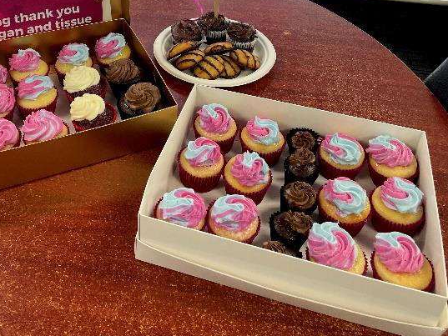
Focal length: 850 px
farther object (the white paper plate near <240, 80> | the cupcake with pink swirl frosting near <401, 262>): white paper plate
